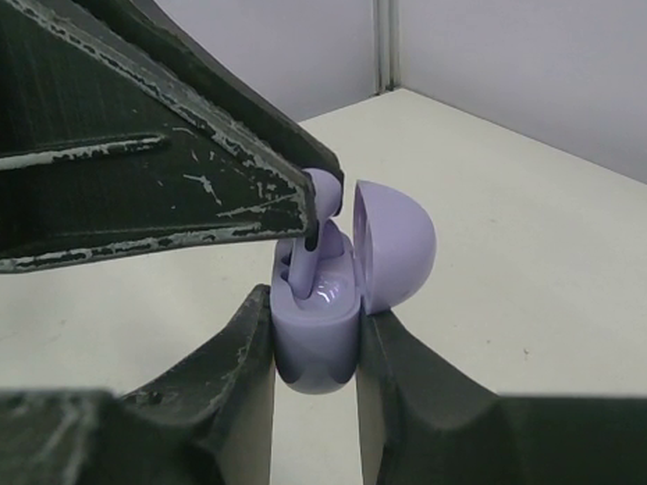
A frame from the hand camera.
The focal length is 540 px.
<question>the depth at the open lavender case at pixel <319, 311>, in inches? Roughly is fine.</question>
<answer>5 inches</answer>
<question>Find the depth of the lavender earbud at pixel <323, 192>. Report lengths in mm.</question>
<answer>122 millimeters</answer>
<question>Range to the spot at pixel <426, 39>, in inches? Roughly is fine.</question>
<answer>32 inches</answer>
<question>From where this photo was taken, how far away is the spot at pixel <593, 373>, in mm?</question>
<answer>388 millimeters</answer>
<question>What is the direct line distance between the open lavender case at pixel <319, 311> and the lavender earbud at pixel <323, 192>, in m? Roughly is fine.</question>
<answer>0.03 meters</answer>
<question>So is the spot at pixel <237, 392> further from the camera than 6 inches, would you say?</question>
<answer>no</answer>
